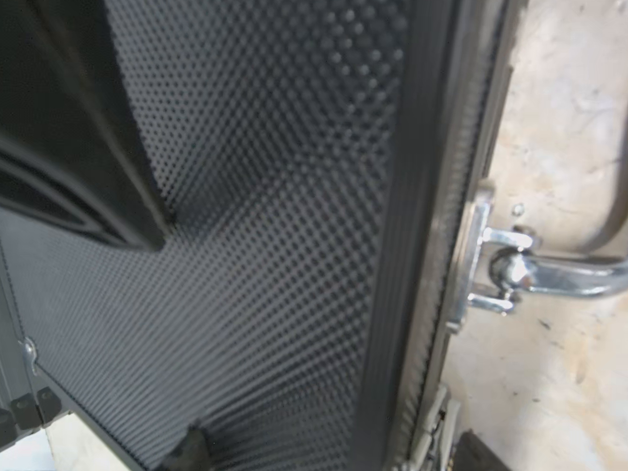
Cam view up-or-down from the tool axis for the metal handle:
up
the metal handle L-R distance from jaws (inches):
right: 2
